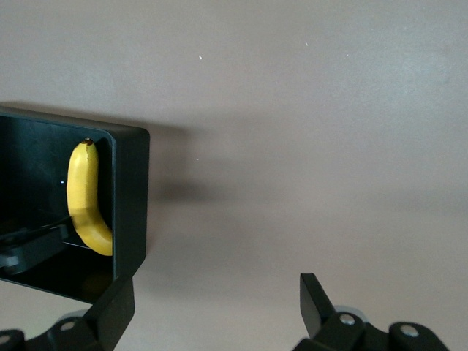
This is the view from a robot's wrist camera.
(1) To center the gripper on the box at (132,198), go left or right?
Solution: left
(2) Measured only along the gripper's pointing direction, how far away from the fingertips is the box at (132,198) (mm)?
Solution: 220
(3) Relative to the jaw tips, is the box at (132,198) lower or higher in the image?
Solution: higher
